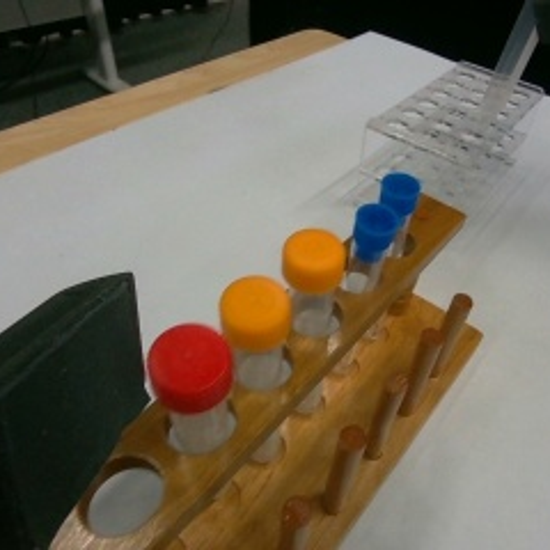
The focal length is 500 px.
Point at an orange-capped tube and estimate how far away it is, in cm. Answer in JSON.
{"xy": [312, 250], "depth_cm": 16.2}
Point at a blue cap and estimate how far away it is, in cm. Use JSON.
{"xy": [376, 223], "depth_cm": 18.5}
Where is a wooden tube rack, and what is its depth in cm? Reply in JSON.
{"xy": [239, 512], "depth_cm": 20.7}
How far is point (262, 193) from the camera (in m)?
0.394
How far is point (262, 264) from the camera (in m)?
0.336
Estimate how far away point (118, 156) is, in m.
0.411
